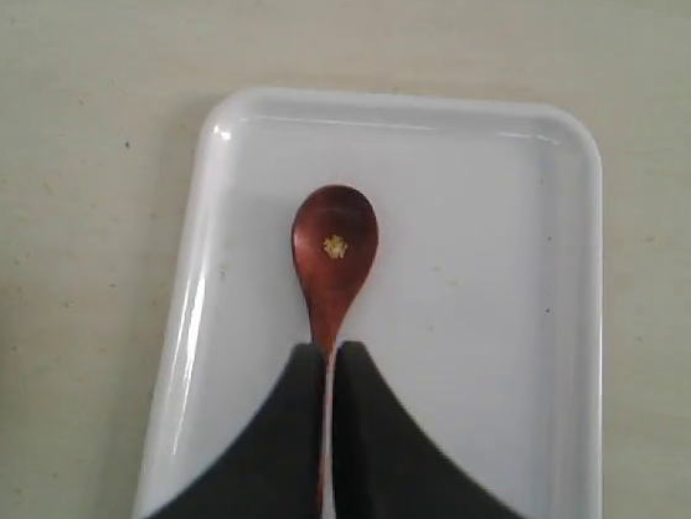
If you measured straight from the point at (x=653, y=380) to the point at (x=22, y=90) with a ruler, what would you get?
Somewhere around 35.9 cm.
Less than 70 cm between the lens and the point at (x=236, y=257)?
yep
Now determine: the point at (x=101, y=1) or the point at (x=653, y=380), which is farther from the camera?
That would be the point at (x=101, y=1).
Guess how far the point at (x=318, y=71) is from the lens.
The camera is 33.4 cm from the point at (x=318, y=71).
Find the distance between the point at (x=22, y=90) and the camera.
Depth: 33.9 cm.
